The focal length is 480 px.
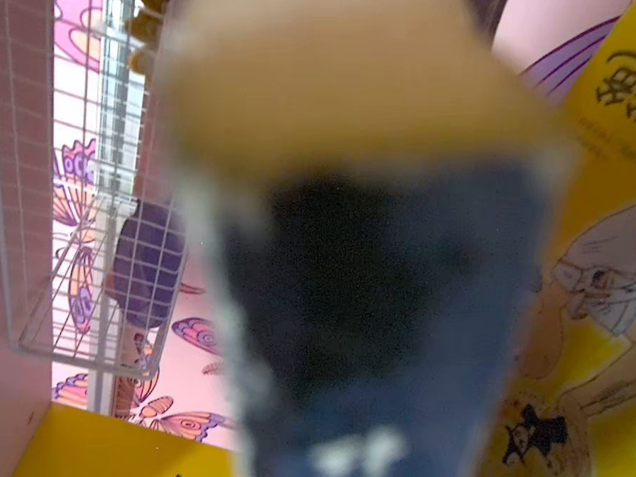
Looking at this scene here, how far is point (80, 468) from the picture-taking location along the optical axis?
39.9cm

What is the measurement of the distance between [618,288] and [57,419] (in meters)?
0.446

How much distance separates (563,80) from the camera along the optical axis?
1.122 ft

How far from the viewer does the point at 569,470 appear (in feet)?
0.444

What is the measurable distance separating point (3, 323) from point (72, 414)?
0.185 m

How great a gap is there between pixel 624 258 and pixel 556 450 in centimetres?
5.8

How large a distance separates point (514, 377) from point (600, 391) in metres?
0.036

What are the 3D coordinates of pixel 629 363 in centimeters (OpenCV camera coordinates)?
(8.5, 3.2, 12.8)

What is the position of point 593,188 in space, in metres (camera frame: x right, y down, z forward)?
(0.092, -0.015, 0.160)

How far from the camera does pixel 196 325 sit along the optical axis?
55.8cm

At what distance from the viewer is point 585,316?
147 mm

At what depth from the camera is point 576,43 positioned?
12.87 inches

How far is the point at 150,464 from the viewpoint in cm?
41.9

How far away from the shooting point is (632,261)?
0.447 ft

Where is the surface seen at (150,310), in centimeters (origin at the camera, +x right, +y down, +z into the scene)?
(-9.8, 4.0, 27.9)

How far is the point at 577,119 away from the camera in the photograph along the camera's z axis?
17.6 cm
